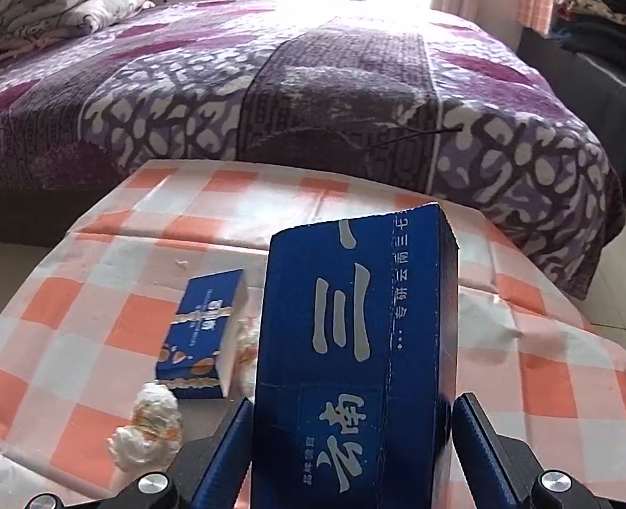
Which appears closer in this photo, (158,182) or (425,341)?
(425,341)

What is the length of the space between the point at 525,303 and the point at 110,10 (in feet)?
5.64

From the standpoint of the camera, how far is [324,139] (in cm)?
51.1

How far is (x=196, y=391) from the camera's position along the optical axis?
256 mm

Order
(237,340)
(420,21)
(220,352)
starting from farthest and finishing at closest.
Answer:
(420,21) → (237,340) → (220,352)

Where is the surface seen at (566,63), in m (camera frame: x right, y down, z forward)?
(1.052, -0.874, 1.350)

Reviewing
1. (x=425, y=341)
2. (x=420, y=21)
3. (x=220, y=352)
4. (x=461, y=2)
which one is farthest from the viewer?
(x=461, y=2)

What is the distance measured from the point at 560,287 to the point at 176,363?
0.53m

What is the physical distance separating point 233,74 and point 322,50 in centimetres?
18.1

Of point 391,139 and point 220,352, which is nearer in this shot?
point 220,352

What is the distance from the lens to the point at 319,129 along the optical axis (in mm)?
508

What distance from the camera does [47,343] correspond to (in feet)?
0.97

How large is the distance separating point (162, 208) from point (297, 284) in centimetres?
35.4

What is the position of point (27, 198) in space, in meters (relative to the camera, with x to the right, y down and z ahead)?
(-0.583, -0.132, 0.666)

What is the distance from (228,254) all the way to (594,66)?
151.6 centimetres

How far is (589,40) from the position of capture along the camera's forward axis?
123.2 cm

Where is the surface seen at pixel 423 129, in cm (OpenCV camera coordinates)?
(13.8, -16.4, 48.9)

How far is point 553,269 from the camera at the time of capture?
48.1cm

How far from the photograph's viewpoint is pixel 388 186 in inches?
19.25

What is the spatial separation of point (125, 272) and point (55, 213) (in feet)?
1.57

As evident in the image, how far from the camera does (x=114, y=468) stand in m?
0.22

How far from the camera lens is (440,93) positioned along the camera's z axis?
1.702 feet

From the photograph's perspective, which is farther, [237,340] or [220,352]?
[237,340]
